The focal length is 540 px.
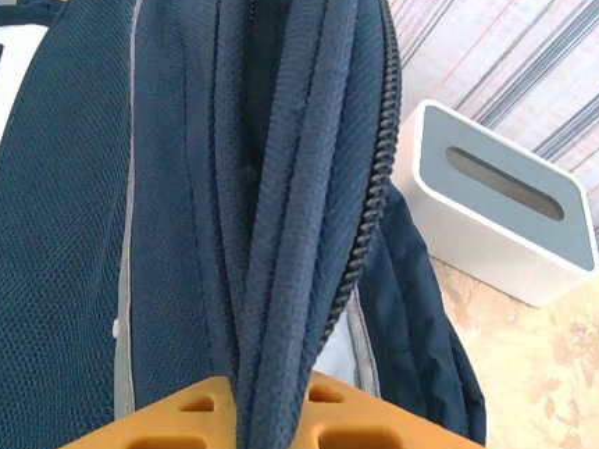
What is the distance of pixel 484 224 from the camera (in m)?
0.433

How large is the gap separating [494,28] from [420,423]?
53.0 cm

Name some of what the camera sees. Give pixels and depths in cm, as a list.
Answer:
- large navy blue fabric backpack [38,330]: 15.9 cm

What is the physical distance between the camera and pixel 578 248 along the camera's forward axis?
466mm

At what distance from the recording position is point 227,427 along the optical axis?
2.86 inches

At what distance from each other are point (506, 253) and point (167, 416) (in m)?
0.418

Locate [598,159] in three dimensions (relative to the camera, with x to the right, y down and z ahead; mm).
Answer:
(307, -68, 580)

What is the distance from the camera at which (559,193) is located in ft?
1.646

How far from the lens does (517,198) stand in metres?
0.472

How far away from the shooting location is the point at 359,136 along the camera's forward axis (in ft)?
0.232

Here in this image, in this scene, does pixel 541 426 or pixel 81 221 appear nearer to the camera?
pixel 81 221

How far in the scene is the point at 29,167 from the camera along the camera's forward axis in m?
0.163

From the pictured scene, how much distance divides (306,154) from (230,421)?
0.038 meters

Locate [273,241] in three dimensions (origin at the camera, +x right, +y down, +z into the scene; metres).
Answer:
(-0.003, 0.002, 0.065)

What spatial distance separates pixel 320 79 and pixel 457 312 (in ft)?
1.356

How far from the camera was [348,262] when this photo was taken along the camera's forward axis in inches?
2.71

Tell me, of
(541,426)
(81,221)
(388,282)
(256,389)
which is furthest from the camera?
(541,426)
